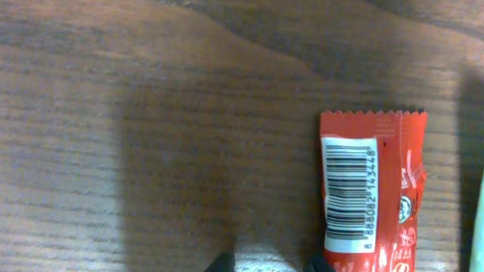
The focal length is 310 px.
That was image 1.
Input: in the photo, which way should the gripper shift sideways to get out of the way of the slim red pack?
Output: left
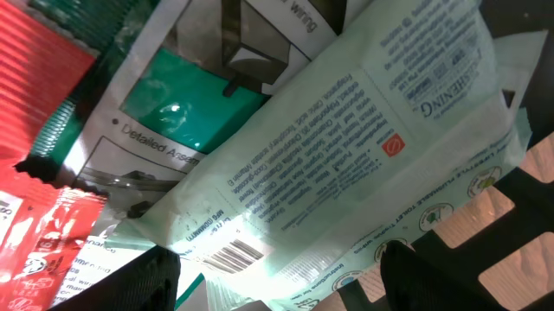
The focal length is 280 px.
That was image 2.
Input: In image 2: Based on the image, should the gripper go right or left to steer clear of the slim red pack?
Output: right
